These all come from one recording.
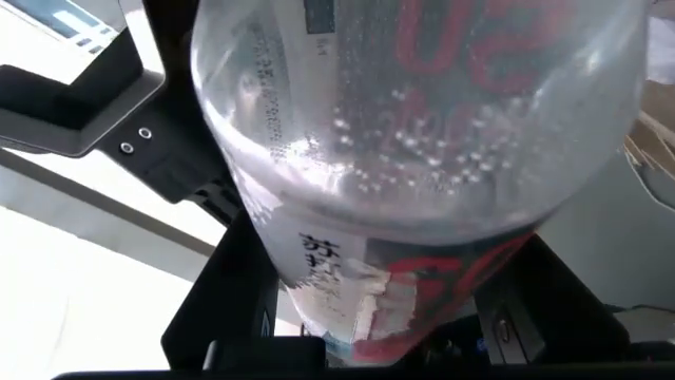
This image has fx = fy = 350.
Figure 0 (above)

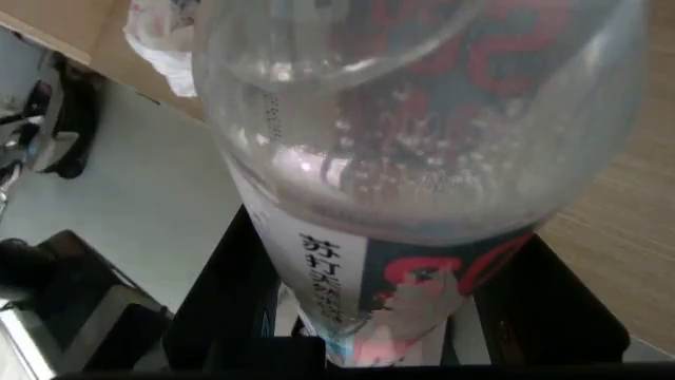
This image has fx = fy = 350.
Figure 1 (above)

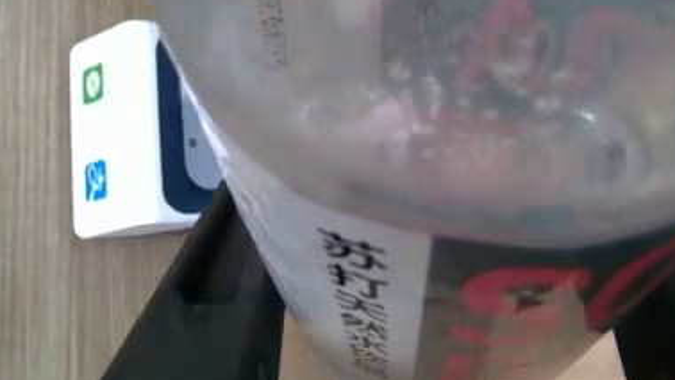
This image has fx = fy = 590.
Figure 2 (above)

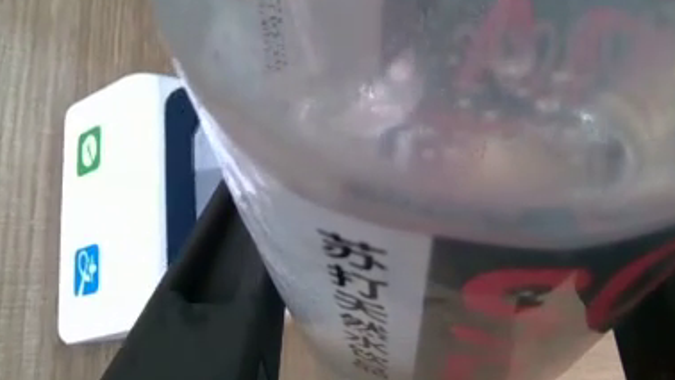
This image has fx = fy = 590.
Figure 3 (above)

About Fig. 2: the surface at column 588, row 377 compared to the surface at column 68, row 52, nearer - the surface at column 68, row 52
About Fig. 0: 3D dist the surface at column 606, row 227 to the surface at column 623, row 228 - 2.1 inches
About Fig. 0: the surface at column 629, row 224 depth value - 43.1 inches
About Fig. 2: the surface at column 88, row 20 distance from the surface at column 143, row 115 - 3.2 inches
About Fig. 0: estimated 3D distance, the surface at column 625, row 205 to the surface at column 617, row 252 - 6.5 inches
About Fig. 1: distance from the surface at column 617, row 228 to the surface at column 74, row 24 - 41.5 inches
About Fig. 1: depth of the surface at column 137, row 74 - 27.4 inches
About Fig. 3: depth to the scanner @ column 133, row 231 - 7.6 inches
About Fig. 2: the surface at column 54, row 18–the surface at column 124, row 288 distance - 5.2 inches
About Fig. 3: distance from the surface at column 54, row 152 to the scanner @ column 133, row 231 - 2.6 inches
